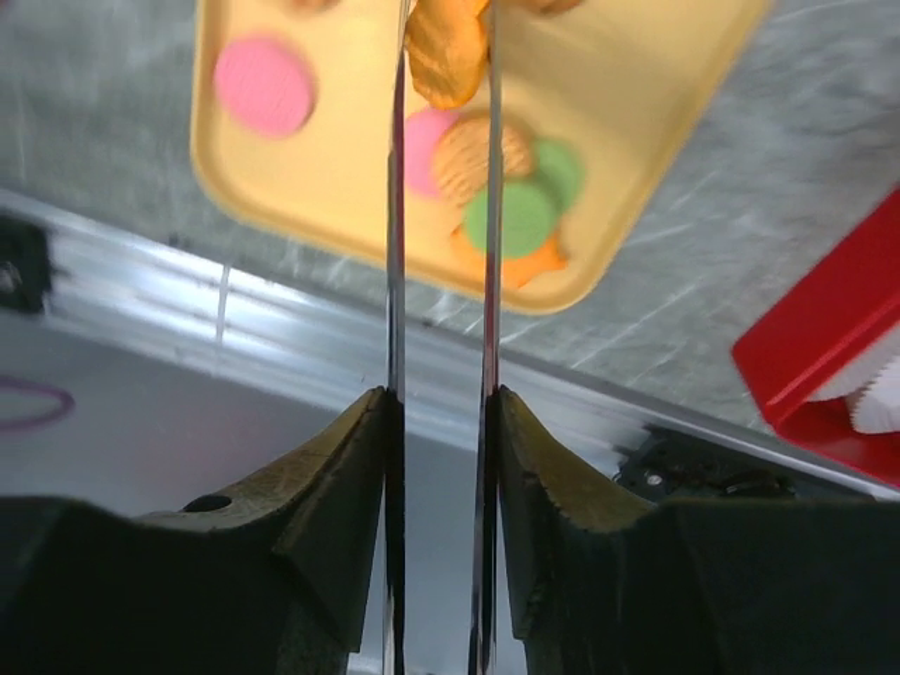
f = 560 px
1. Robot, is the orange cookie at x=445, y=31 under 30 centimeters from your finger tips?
Yes
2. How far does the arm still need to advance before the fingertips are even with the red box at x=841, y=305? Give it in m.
0.111 meters
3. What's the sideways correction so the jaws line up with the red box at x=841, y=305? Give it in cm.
Right: 19.9 centimeters
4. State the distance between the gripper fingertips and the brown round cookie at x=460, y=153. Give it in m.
0.148 meters
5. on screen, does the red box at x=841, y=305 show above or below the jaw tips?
Above
